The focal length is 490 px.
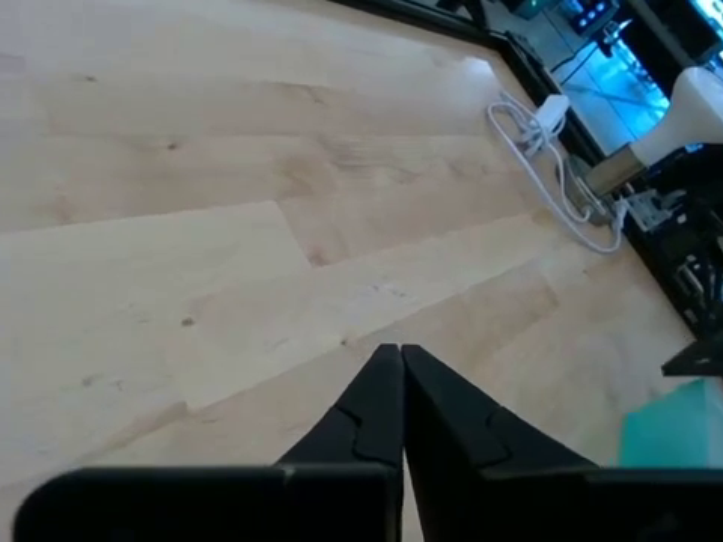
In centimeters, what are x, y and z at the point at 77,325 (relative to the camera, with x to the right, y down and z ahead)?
(-10.8, 2.1, 18.2)

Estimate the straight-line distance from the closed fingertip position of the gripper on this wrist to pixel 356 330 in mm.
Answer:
161

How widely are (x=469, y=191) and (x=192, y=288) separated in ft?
0.93

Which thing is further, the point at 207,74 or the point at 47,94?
the point at 207,74

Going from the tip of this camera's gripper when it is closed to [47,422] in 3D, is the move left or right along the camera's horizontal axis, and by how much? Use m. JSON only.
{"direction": "left", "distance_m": 0.114}

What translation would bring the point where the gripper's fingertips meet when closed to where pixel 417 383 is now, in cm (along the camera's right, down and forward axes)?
(0.2, 0.0, -2.4)

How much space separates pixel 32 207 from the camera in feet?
0.63

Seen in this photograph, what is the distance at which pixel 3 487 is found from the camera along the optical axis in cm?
14.5

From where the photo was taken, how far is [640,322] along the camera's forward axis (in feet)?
1.75

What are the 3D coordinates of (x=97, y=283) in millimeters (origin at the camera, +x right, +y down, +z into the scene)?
(-107, 5, 194)

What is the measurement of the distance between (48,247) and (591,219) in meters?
0.56

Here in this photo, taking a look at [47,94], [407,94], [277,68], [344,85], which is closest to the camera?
[47,94]

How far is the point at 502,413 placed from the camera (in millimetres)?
73

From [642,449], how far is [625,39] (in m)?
0.96

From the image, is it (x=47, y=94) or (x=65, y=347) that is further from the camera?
(x=47, y=94)

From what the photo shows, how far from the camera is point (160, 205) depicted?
23.2cm

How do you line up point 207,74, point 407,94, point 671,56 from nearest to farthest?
point 207,74 < point 407,94 < point 671,56

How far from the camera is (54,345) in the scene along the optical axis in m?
0.17

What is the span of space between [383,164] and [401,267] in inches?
3.62

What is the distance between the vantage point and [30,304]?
17.5 centimetres

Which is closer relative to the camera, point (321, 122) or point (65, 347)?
point (65, 347)

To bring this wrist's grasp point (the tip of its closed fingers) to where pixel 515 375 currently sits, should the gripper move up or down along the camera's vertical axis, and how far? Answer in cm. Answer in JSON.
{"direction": "down", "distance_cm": 5.3}

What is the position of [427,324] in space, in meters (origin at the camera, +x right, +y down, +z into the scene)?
(0.041, 0.034, 0.309)

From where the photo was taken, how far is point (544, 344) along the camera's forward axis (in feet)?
1.27

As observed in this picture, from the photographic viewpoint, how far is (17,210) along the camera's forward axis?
18.9cm

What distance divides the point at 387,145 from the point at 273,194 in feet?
0.46

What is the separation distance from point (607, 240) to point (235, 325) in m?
0.51
